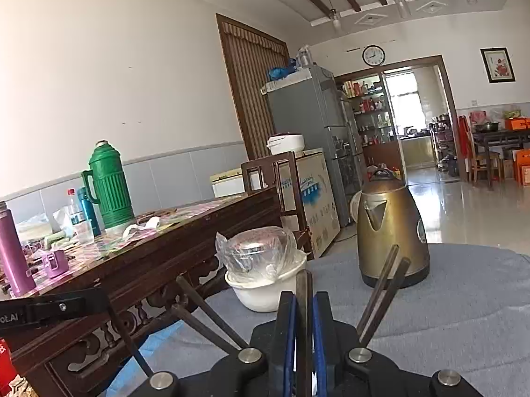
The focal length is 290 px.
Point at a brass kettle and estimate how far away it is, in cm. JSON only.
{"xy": [388, 217], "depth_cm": 51.9}
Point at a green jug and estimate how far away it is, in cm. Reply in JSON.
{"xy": [110, 183], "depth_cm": 80.5}
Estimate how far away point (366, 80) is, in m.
4.08
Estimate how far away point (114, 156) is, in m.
0.82
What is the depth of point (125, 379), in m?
0.40
